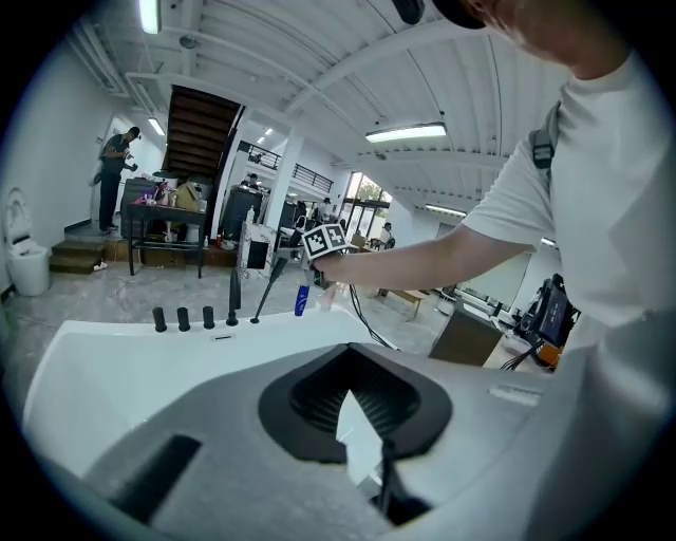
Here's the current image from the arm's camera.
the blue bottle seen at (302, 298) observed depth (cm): 82.7
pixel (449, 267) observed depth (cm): 28.8
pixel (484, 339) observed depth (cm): 101.5
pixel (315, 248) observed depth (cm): 37.2
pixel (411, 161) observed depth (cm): 250.0
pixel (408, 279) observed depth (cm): 32.4
